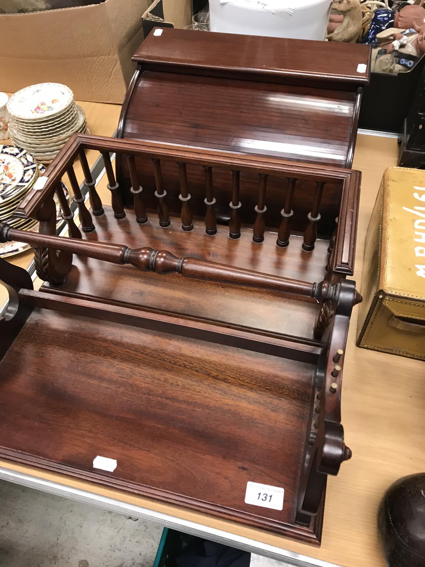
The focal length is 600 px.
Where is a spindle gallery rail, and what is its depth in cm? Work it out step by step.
Position in the image: (216, 188)
Edges: (31, 190), (354, 210)
Size in pixels = √((354 − 31)² + (210 − 190)²) = 324 px
Actual size ≈ 50.2 cm
Depth = focal length × actual size ÷ size in pixels = 600 × 50.2 ÷ 324 = 93.0 cm
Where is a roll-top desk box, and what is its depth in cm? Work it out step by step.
Position in the image: (246, 96)
Edges: (129, 90), (360, 99)
Size in pixels = √((360 − 129)² + (99 − 90)²) = 231 px
Actual size ≈ 37.7 cm
Depth = focal length × actual size ÷ size in pixels = 600 × 37.7 ÷ 231 = 97.9 cm
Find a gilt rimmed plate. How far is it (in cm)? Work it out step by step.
Position in the image: (46, 124)
Edges: (14, 129), (78, 118)
Size in pixels = √((78 − 14)² + (129 − 118)²) = 65 px
Actual size ≈ 11.8 cm
Depth = focal length × actual size ÷ size in pixels = 600 × 11.8 ÷ 65 = 108.9 cm
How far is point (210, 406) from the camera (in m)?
0.816
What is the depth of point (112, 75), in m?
1.236
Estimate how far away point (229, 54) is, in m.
0.999
